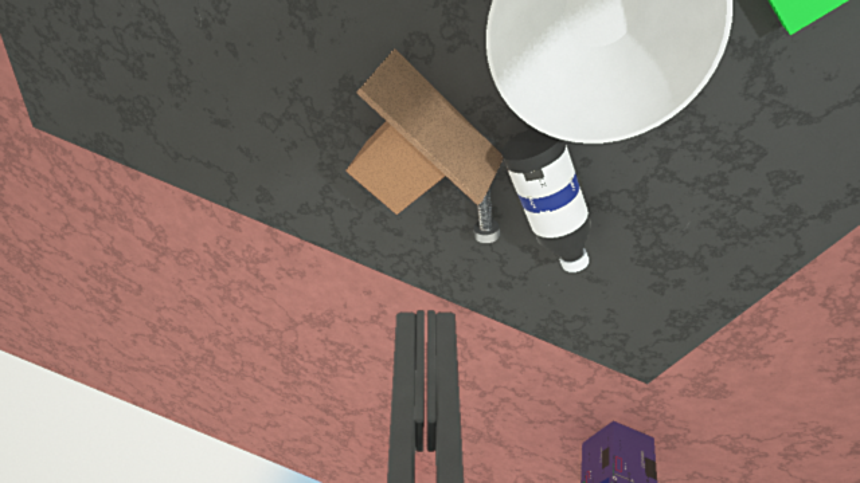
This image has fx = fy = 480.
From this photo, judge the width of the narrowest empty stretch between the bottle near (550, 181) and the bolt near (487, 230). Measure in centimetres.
3.4 cm
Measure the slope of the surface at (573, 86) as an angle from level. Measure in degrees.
51 degrees
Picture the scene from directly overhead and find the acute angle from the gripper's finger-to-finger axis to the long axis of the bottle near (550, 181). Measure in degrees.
64 degrees
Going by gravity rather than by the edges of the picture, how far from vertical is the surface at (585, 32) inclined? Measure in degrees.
90 degrees
